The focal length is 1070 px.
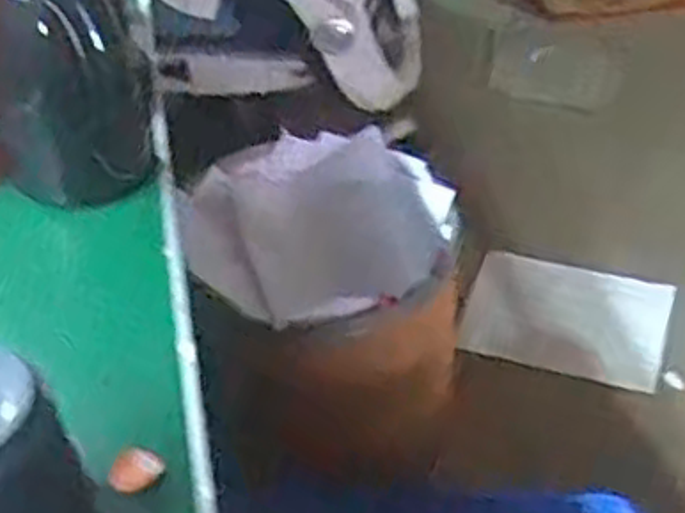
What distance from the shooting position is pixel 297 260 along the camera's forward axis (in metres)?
1.576

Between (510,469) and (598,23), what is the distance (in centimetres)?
120.1

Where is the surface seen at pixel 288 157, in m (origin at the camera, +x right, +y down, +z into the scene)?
(-0.080, -0.146, 1.579)

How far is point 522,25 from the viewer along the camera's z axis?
7.566 ft

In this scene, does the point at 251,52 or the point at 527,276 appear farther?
the point at 527,276

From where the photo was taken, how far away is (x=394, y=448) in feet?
4.938

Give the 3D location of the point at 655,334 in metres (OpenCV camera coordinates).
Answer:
(0.554, 0.138, 1.951)

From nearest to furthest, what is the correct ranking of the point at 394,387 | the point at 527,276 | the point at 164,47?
1. the point at 394,387
2. the point at 164,47
3. the point at 527,276

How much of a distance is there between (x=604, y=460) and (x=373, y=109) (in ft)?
2.020

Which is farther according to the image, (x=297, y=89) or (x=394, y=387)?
(x=297, y=89)

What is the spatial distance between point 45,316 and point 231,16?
772 mm

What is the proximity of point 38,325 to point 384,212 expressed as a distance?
73.7cm

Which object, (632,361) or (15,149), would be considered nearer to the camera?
(15,149)

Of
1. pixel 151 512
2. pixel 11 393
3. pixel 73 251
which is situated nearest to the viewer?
pixel 11 393

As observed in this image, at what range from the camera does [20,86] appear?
36.22 inches

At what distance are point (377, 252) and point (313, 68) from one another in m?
0.293

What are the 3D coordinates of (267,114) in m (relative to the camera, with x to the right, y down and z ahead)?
(-0.124, -0.233, 1.755)

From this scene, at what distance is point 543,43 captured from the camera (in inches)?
91.24

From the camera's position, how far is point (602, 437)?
156.1 cm

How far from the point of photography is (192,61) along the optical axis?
167.5cm

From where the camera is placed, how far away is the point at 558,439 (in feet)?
5.057

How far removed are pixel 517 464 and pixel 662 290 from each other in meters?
0.577

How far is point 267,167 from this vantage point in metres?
1.589
